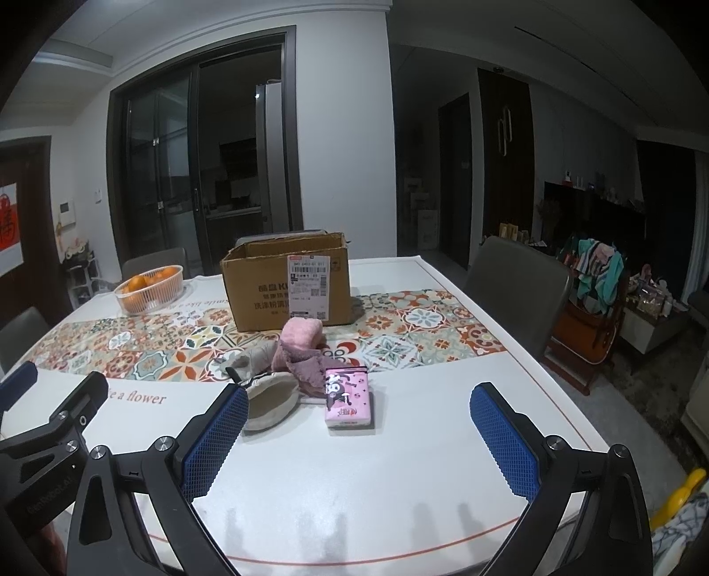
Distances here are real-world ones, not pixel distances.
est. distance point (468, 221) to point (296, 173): 7.0 feet
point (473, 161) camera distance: 7.9 feet
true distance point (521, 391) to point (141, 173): 7.9 feet
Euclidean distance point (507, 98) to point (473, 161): 2.8 feet
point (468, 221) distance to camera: 9.3 feet
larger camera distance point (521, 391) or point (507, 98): Point (507, 98)
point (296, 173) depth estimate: 4.9 feet
